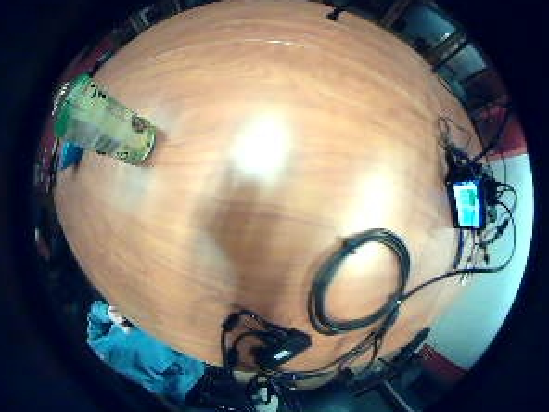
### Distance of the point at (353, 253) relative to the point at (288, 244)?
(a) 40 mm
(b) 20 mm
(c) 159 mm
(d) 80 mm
(d)

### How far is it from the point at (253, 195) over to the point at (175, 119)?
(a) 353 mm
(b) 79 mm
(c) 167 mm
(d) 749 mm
(c)

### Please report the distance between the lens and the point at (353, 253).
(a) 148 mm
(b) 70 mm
(a)

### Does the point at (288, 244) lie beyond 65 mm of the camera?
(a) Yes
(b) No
(a)

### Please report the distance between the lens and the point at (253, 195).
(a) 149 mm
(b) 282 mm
(a)

